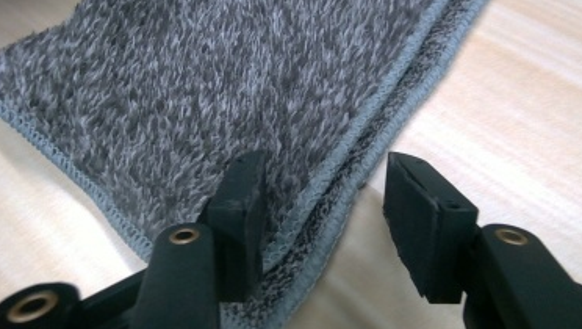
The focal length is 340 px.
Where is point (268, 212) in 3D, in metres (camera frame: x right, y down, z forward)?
(-0.006, 0.014, 0.098)

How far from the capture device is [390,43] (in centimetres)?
13.3

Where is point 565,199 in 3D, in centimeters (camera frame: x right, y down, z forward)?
(9.1, 1.2, 11.1)

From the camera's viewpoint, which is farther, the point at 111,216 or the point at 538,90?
the point at 538,90

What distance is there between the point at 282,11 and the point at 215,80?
41mm

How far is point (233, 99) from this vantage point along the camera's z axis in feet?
0.37

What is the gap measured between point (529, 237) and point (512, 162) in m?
0.06

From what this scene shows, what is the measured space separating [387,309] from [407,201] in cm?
4.1

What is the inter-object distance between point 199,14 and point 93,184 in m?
0.07

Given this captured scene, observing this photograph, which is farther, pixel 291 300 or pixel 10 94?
pixel 10 94

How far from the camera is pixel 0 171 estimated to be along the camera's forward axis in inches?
4.95

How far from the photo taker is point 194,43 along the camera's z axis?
12.6cm

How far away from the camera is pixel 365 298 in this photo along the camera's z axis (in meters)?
0.10

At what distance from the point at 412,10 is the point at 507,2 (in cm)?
4.4

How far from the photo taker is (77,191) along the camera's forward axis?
114 mm

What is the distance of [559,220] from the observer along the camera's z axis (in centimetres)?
10.8

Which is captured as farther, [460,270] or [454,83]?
[454,83]

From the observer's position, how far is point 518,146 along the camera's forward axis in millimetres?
118

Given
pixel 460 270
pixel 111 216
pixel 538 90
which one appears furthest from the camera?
pixel 538 90

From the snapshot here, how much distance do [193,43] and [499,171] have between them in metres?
0.12

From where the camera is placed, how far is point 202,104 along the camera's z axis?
0.370 ft

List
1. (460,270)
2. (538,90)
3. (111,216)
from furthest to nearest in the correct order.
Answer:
1. (538,90)
2. (111,216)
3. (460,270)

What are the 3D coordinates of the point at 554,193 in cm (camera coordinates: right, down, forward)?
(8.8, 1.0, 11.1)
